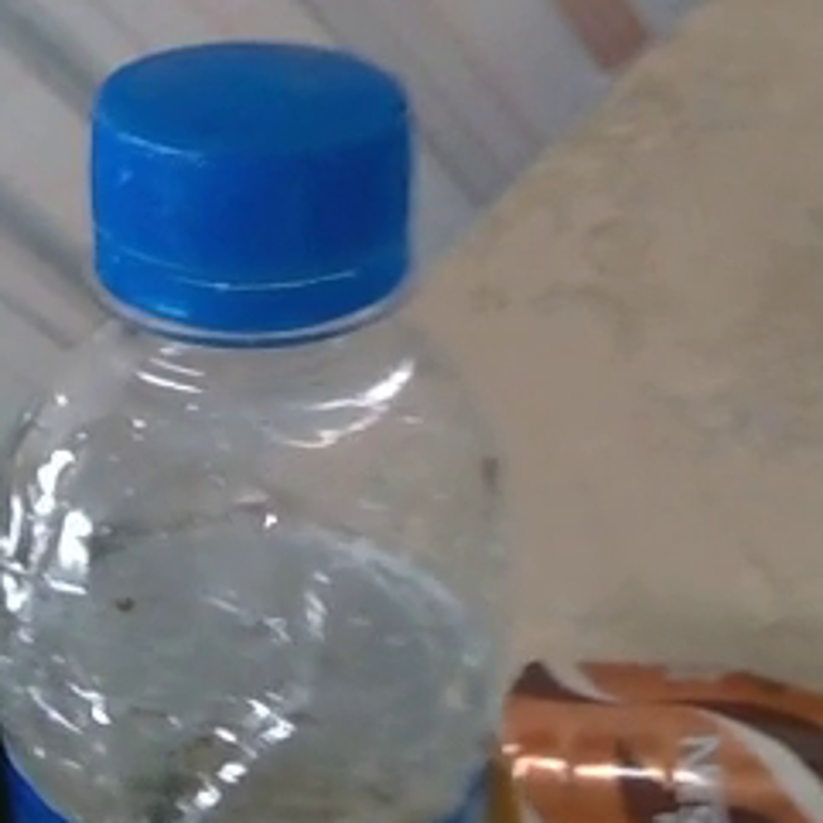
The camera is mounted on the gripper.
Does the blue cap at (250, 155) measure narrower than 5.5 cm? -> yes
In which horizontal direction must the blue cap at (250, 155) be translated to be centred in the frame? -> right
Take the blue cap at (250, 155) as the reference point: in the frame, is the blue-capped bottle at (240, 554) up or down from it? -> down
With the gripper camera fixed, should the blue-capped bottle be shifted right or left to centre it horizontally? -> right
